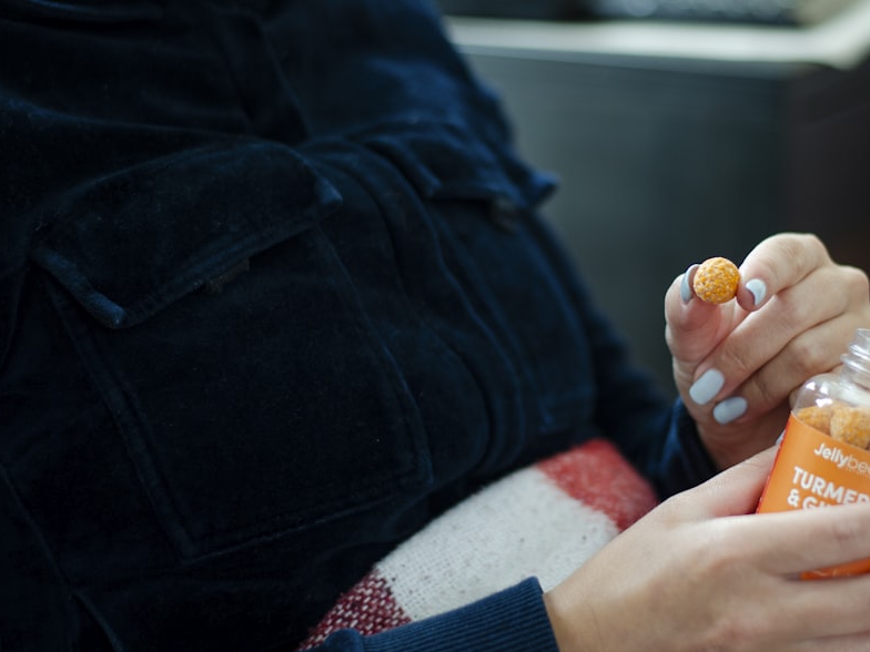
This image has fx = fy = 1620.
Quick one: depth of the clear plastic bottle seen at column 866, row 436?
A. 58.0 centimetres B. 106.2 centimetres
A
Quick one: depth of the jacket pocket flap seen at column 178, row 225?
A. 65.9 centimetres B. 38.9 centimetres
A
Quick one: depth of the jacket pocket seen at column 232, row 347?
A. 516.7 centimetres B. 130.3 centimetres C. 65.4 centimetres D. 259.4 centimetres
C
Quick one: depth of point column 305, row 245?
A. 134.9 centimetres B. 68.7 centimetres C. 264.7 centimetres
B
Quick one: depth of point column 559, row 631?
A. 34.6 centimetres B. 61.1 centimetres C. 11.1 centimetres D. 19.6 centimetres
B
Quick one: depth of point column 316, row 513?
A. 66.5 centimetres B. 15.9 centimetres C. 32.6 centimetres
A
